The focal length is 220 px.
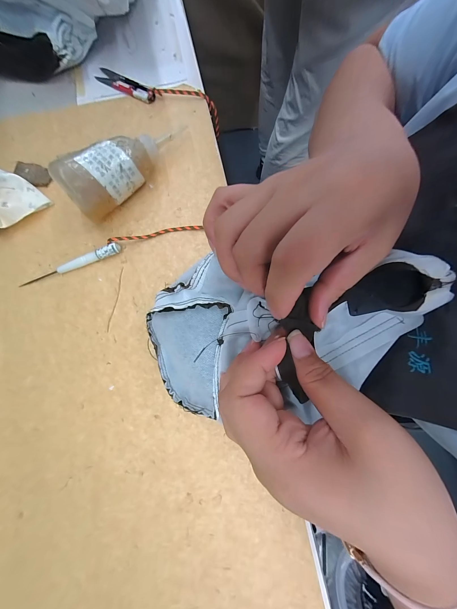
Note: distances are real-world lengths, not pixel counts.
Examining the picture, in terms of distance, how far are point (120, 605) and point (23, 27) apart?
73.1cm

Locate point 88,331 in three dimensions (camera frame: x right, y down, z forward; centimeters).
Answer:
(-16.9, 3.2, 27.0)

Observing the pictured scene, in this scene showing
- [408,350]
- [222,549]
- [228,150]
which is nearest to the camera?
[408,350]

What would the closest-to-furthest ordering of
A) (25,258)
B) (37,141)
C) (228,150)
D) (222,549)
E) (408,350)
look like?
(408,350)
(222,549)
(25,258)
(37,141)
(228,150)

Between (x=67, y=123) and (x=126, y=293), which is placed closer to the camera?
(x=126, y=293)

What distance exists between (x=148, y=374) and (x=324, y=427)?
20.8cm

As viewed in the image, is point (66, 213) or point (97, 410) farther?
point (66, 213)

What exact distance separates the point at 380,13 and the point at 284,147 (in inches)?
12.24

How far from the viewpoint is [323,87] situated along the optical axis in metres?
0.518

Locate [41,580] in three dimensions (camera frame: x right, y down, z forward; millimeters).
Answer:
(-185, 274, 223)

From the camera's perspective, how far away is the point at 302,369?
4.74 inches

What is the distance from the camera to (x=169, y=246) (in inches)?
11.28

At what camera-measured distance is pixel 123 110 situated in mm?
331

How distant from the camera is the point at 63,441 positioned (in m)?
0.246

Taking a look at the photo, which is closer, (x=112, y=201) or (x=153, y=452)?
(x=153, y=452)

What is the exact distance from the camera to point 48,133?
32.8 cm

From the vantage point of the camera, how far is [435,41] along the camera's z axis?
16.9 cm

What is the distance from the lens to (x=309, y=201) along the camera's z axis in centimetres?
9.9

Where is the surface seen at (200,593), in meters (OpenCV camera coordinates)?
(-0.027, 0.279, 0.217)

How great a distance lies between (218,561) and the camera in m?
0.222

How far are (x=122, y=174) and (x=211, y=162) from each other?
0.120 metres

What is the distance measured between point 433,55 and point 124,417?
1.397 feet

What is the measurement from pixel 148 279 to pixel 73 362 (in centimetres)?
12.9
